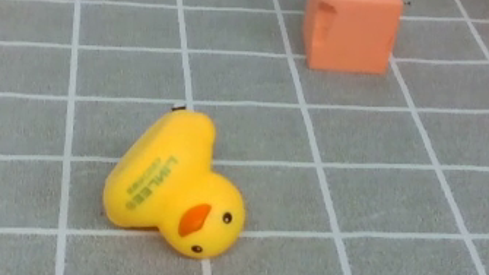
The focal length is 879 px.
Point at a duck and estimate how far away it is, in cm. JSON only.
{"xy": [174, 189], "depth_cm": 29.3}
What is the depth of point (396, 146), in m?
0.375
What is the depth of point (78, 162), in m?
0.343
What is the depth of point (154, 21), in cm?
43.1
